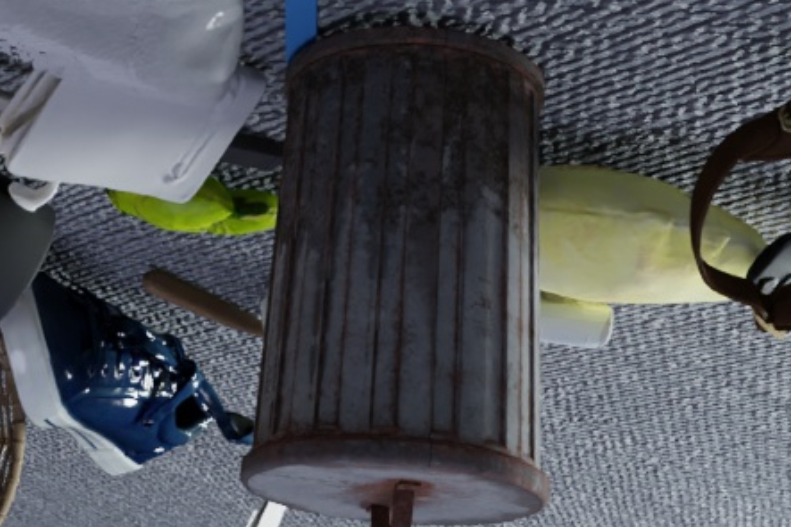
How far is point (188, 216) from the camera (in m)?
0.877
